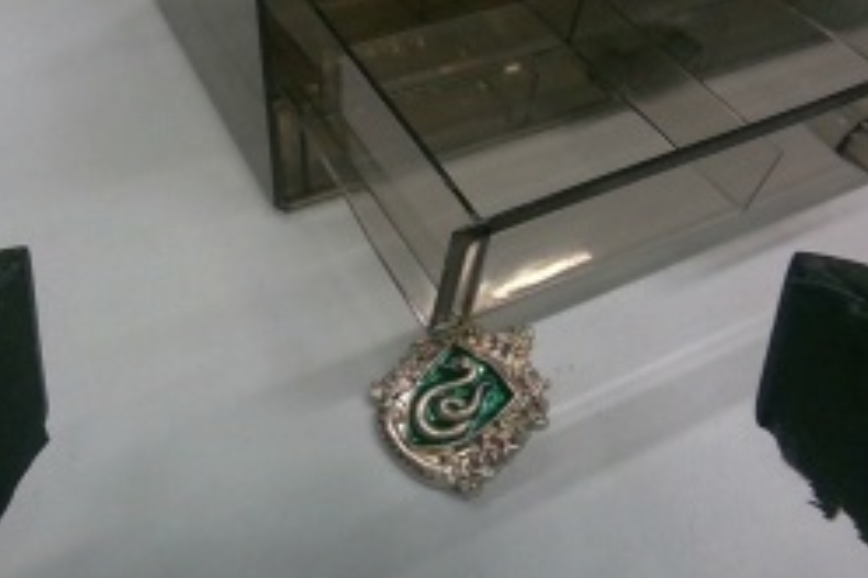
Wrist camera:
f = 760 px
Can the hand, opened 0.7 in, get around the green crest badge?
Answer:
Nope.
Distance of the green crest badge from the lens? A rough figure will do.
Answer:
About 6 in.
